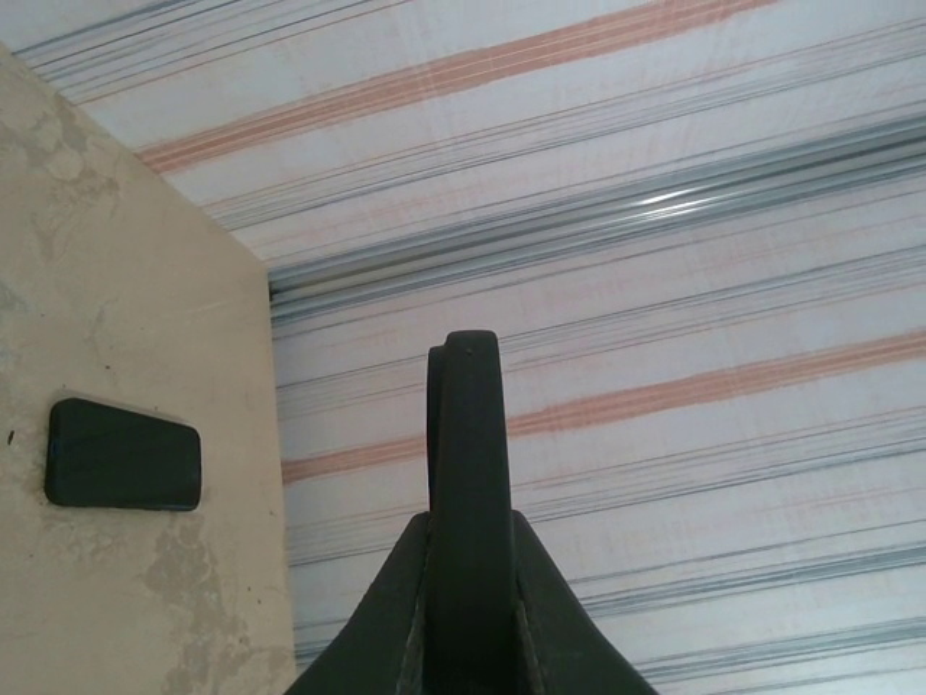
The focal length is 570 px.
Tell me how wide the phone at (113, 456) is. 7.3 centimeters
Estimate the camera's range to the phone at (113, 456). 41.4 centimeters
